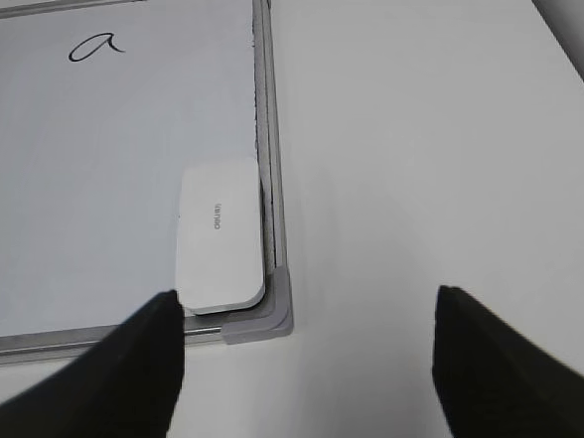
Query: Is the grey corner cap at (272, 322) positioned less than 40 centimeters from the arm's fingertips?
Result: yes
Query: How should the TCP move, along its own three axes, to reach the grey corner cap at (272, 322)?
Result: left by 2.1 centimeters, then down by 13.0 centimeters, then forward by 17.8 centimeters
